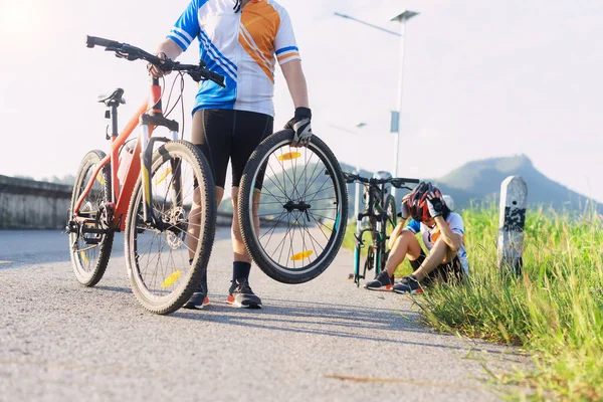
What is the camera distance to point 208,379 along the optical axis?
6.57 ft

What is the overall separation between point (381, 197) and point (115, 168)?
2.80 metres

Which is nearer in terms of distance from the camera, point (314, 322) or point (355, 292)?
point (314, 322)

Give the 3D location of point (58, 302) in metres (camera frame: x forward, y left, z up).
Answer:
(3.50, 1.40, -0.58)

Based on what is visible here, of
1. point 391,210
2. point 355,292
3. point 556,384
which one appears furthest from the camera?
point 391,210

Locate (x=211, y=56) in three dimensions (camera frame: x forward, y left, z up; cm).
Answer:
(384, 57, 91)

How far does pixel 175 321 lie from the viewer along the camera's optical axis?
307 cm

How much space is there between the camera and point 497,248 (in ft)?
15.8

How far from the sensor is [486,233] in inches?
323

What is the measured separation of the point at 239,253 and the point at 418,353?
168 centimetres

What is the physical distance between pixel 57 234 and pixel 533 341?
32.3ft

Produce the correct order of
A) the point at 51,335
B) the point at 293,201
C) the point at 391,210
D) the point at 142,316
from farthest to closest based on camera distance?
the point at 391,210, the point at 293,201, the point at 142,316, the point at 51,335

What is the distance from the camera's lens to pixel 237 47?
3.81 meters

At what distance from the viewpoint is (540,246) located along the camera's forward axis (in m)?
4.46

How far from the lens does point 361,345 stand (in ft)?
8.89

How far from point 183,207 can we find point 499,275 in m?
1.93

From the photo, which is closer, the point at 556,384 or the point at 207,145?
the point at 556,384

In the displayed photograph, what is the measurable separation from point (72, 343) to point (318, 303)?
203cm

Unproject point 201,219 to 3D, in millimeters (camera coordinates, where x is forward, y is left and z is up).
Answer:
(3162, 520, -97)

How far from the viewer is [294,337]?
111 inches

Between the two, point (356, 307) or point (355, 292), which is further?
point (355, 292)

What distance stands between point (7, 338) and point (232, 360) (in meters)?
0.94

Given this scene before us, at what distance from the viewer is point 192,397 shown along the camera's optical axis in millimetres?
1810
